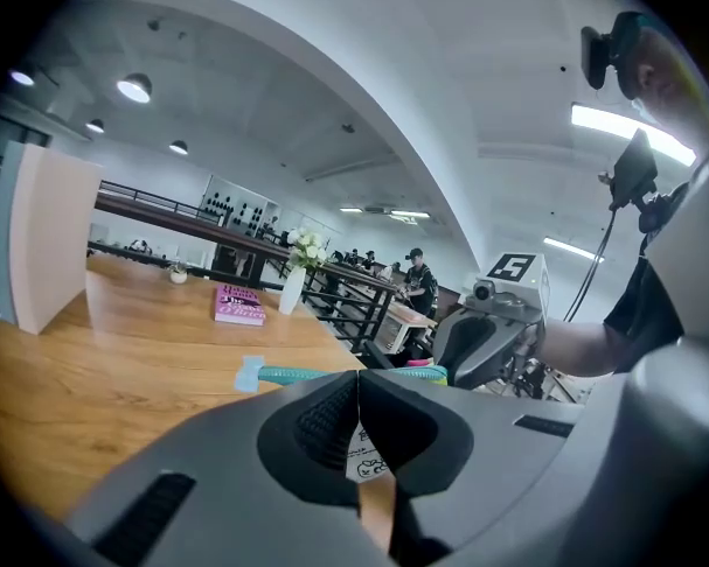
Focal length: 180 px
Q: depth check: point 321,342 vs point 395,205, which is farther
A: Point 395,205.
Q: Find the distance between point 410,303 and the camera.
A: 2.33 metres.
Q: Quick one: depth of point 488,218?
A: 3.04 metres.
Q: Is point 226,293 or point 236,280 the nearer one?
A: Point 226,293.
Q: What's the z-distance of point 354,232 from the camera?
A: 5.99 metres.
